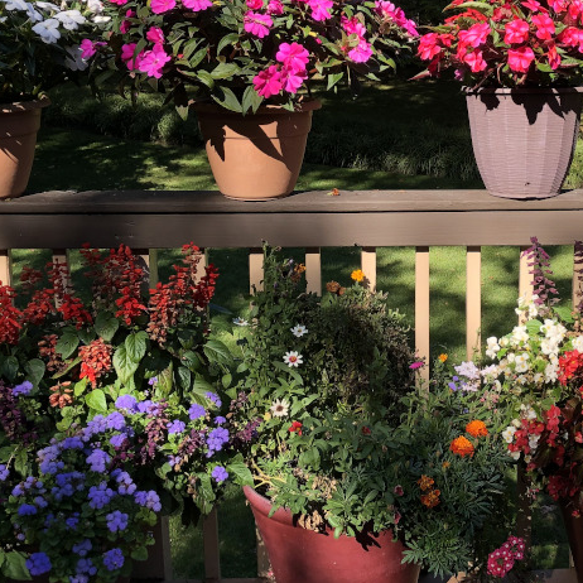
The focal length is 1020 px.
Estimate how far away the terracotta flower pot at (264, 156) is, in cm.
260.7
